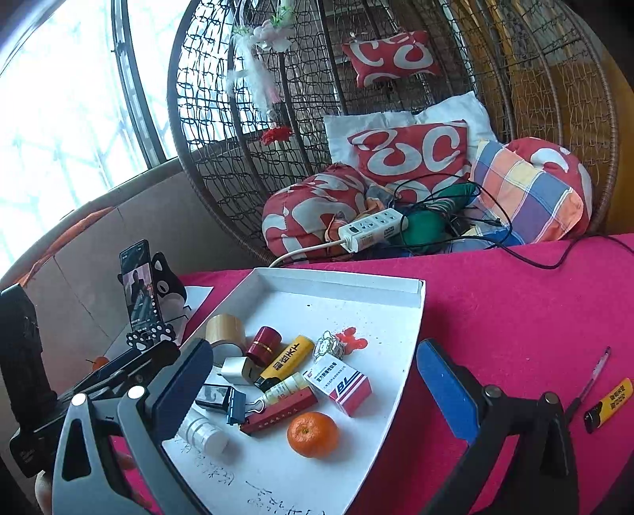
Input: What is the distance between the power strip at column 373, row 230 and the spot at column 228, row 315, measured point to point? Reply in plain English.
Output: Close to 10.4 inches.
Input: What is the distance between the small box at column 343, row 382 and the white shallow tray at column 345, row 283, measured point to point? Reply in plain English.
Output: Close to 5.5 inches.
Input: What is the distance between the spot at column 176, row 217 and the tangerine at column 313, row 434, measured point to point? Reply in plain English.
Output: Close to 24.0 inches.
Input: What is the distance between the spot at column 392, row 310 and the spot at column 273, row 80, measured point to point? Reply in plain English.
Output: Close to 20.8 inches.
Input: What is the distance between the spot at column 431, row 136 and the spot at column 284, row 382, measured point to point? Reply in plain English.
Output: Close to 28.5 inches.
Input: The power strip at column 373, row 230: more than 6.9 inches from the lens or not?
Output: yep
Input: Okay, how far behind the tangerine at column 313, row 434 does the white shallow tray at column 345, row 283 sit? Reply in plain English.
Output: That's about 5.8 inches.
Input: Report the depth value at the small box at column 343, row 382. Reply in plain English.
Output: About 7.2 inches from the camera.
